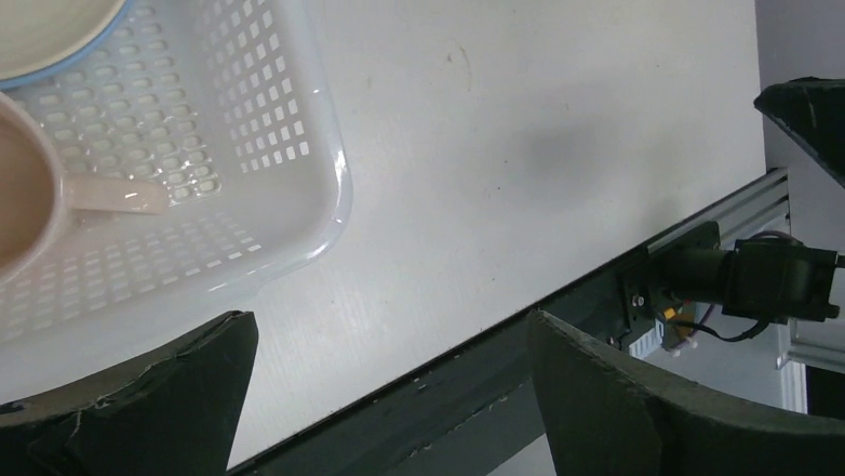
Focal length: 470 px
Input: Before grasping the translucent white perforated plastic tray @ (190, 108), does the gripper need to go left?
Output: yes
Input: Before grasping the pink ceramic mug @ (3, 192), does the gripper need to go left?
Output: yes
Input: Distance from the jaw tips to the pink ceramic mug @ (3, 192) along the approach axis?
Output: 110 mm
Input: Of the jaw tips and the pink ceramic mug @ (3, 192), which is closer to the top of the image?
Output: the pink ceramic mug @ (3, 192)
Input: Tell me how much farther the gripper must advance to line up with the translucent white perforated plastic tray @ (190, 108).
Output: 183 mm
